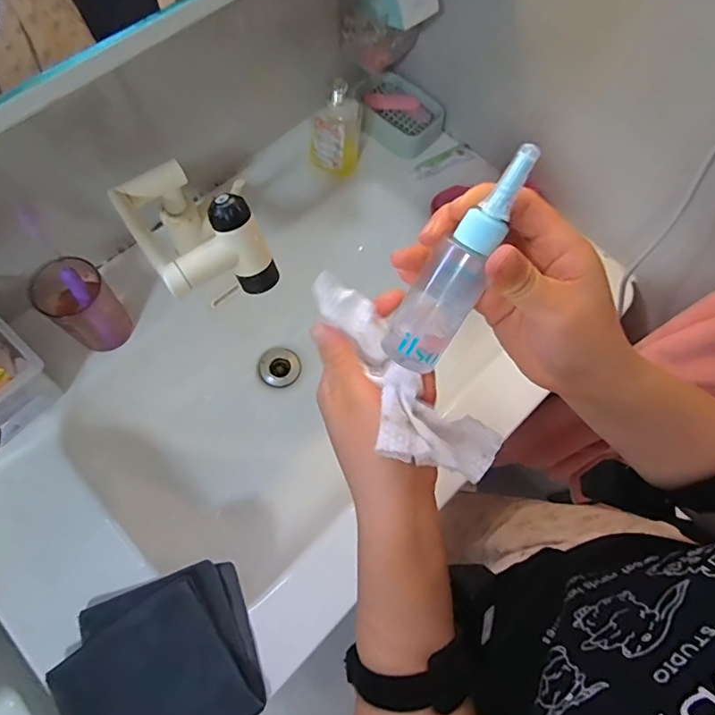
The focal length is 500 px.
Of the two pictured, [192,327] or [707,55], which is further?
[192,327]

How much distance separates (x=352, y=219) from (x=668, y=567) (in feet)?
1.899

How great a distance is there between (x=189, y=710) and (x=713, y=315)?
2.170ft

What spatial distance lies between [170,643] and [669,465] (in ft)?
1.496

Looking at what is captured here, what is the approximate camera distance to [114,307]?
22.64 inches

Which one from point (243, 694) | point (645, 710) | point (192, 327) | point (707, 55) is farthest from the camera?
point (192, 327)

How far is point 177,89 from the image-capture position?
24.76 inches

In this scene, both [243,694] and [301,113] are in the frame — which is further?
[301,113]

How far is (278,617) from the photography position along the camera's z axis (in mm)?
549

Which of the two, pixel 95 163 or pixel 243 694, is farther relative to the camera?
pixel 95 163

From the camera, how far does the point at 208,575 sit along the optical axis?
0.526 meters

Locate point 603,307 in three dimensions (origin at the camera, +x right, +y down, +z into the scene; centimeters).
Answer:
(12.8, -2.6, 26.6)

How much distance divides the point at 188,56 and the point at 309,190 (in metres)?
0.219

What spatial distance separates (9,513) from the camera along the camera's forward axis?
59.7 centimetres

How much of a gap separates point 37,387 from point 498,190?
52.9 cm

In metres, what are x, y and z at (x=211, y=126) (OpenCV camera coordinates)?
(-0.196, -0.310, 0.669)

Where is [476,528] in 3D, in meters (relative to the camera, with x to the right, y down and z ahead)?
(0.166, 0.238, 0.708)

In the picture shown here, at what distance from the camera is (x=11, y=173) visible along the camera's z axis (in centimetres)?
52.8

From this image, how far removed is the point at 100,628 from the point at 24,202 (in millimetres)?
452

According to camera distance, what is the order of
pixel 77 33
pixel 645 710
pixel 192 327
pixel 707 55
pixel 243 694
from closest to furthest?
pixel 645 710
pixel 243 694
pixel 707 55
pixel 192 327
pixel 77 33

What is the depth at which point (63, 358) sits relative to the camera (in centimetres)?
57.2

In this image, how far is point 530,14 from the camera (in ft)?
1.937

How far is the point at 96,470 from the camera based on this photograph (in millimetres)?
583
